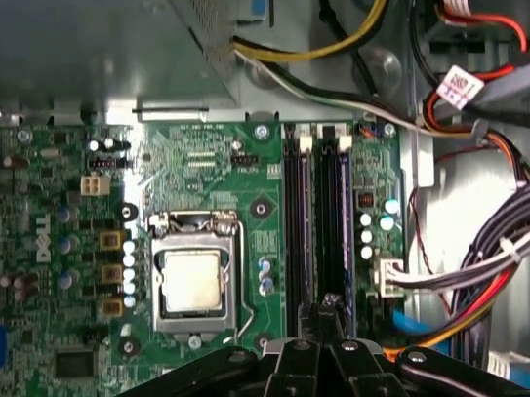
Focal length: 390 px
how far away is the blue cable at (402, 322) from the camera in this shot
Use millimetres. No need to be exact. 190 mm
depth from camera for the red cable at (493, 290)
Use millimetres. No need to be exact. 168 mm
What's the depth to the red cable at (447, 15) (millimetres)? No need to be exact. 175 mm
